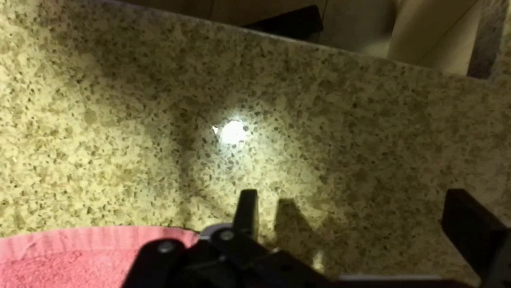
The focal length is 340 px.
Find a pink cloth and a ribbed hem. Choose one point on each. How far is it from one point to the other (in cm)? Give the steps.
Pink cloth: pixel (56, 270), depth ≈ 19.6 cm
Ribbed hem: pixel (119, 237), depth ≈ 18.9 cm
Gap across the image ≈ 4.4 cm
Depth gap = 19.6 − 18.9 = 0.7 cm
Straight-line distance = √(gap across the image² + depth gap²) = √(4.4² + 0.7²) = 4.5 cm
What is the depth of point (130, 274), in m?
0.095
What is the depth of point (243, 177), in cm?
19.9
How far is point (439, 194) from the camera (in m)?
0.191
